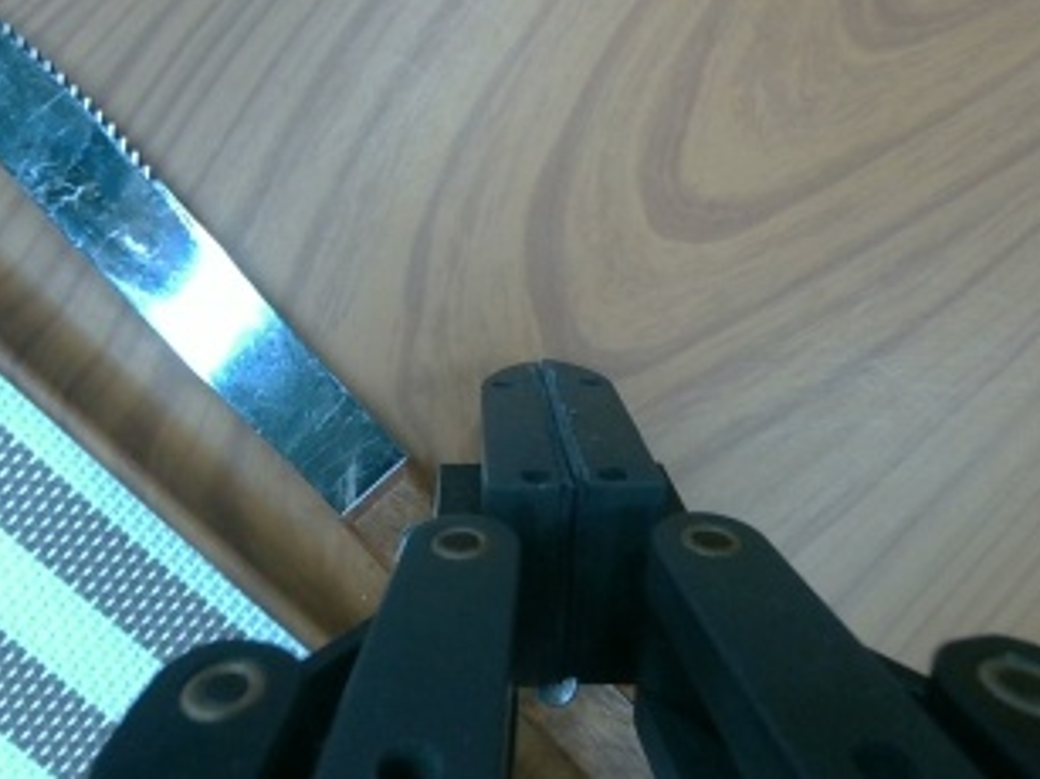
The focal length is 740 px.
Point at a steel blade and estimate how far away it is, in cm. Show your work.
Pixel: (120, 215)
Endpoints: (81, 248), (157, 181)
Span in pixels = sqrt((157 - 81)**2 + (248 - 181)**2) = 101 px
True span ~ 1.5 cm
Depth = focal length * true span / span in pixels = 740 * 1.5 / 101 = 11.0 cm
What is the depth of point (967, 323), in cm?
12.0
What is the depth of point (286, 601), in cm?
10.7
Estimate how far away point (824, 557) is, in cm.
11.7
